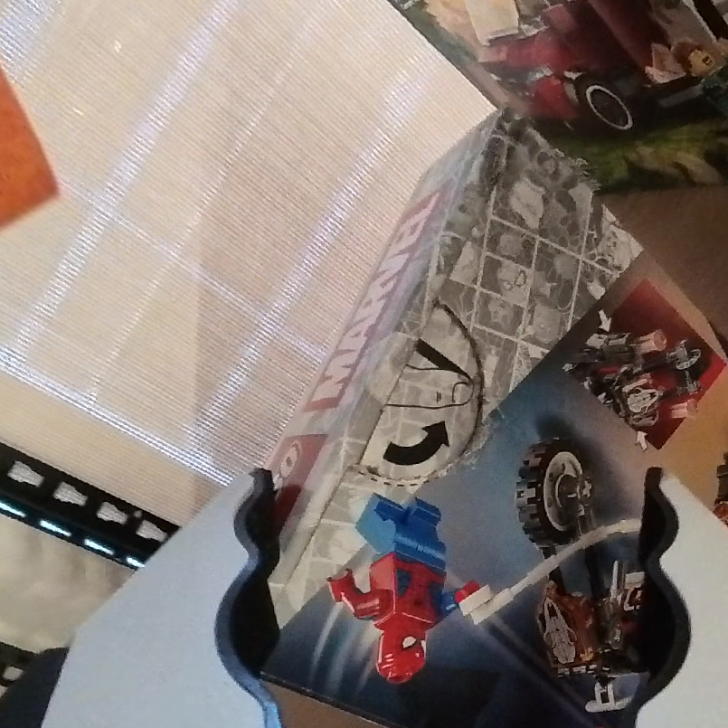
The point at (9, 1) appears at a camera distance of 20.0 inches.
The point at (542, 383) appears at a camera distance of 6.1 inches.
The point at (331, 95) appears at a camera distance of 22.1 inches.
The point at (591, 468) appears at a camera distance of 6.3 inches.
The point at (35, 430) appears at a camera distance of 21.0 inches.
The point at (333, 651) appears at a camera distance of 5.2 inches.
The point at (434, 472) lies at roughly 5.7 inches from the camera.
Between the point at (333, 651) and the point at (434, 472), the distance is 1.6 inches.
